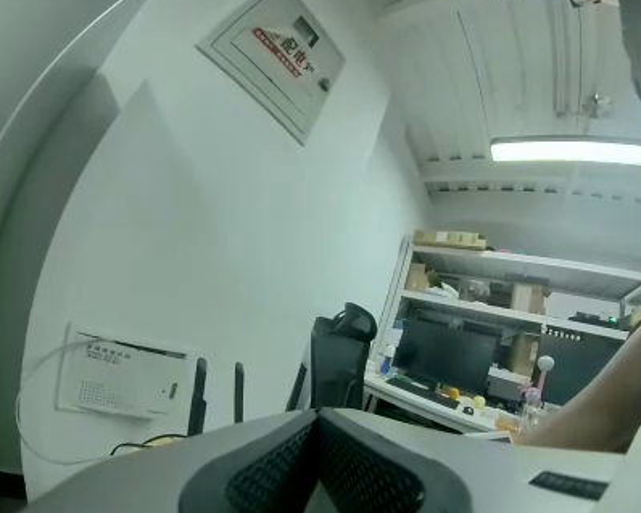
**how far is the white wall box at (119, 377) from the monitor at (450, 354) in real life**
~163.5 centimeters

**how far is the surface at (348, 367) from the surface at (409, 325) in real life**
~63.5 centimeters

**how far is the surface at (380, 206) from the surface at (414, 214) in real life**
~75.9 centimeters

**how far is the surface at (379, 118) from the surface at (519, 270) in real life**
~161.9 centimeters

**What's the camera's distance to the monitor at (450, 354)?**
~135.4 centimeters

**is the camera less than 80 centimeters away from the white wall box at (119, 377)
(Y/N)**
Y

